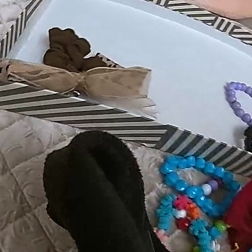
- more remote of the striped tray at 73,106 and the brown scrunchie at 69,50: The brown scrunchie.
- depth of the tan bow at 82,79: 212 mm.
- sensor-to-surface at 9,139 distance: 197 mm.
- the surface at 19,186 vs the surface at 54,40 farther: The surface at 54,40.
- depth difference (the surface at 137,15 farther than the surface at 173,250): 167 mm.
- less depth (the surface at 178,166 vs the surface at 231,208): The surface at 231,208.
